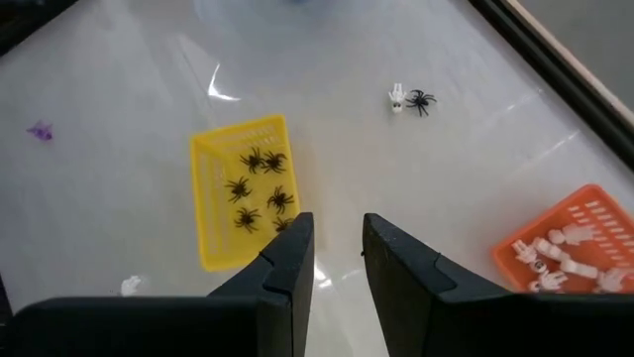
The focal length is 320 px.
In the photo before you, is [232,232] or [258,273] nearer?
[258,273]

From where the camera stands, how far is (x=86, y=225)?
0.433 meters

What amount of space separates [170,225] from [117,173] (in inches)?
4.50

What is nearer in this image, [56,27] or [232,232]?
[232,232]

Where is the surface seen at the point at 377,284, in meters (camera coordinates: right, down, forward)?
(0.018, 0.030, 0.091)

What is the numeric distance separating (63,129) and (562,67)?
2.144 ft

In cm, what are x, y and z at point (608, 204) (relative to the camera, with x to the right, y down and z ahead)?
(25.7, 2.4, 27.8)

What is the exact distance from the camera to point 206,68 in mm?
443

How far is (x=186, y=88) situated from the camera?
443 mm

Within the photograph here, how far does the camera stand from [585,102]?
13.25 inches

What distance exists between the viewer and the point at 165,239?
0.406 metres

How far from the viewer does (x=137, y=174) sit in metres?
0.433

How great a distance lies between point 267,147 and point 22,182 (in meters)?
0.380

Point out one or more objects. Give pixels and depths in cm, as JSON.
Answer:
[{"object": "yellow basket", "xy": [211, 149], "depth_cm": 38.1}, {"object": "orange basket", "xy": [584, 210], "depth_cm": 30.3}, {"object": "loose spider", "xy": [419, 99], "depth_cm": 37.4}]

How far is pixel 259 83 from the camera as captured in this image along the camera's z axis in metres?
0.423

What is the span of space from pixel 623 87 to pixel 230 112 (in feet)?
1.506

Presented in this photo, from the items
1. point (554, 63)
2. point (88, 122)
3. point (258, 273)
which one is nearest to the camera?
point (258, 273)

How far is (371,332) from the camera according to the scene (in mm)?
342
